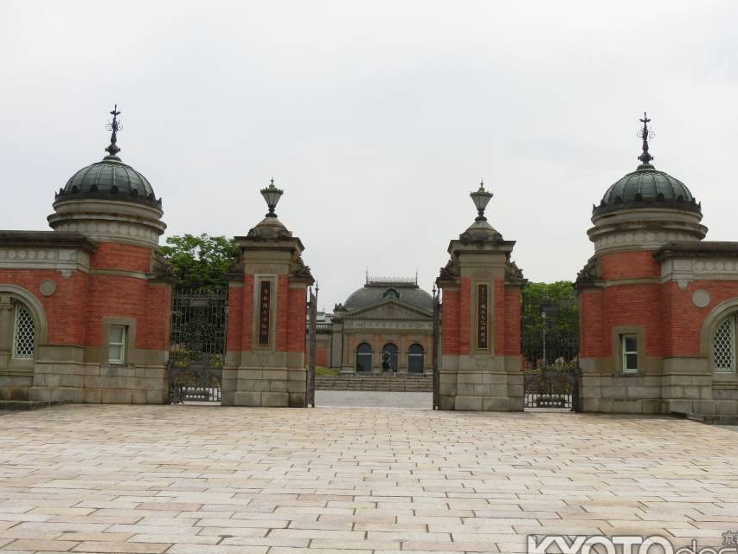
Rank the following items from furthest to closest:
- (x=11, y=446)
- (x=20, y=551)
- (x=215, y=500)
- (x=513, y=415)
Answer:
(x=513, y=415) → (x=11, y=446) → (x=215, y=500) → (x=20, y=551)

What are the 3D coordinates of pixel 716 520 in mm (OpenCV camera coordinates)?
(2932, 2053, 6670)

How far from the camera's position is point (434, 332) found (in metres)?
20.1

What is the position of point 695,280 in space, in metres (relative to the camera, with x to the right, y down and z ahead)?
(7.65, 0.07, 18.52)

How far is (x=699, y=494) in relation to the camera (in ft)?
25.9

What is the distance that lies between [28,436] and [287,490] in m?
6.10

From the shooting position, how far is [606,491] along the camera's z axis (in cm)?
807

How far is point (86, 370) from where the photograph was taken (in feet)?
63.8

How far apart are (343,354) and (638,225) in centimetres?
4902

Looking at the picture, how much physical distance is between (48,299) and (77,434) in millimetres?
7451

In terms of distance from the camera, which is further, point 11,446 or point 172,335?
point 172,335

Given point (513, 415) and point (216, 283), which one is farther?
point (216, 283)

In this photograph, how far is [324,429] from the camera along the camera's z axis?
14.2m

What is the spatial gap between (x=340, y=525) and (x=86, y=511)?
86.5 inches

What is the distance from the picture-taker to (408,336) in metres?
67.6

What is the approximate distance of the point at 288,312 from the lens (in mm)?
19713

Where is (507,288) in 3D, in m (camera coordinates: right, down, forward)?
(3.42, 0.29, 19.58)

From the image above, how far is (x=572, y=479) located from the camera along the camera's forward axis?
28.8 feet

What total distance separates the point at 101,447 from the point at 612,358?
12838 millimetres

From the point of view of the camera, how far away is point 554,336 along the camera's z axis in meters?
24.5

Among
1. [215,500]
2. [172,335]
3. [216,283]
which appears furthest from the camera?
[216,283]

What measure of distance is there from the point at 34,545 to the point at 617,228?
55.2ft

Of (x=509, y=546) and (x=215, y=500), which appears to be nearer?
(x=509, y=546)
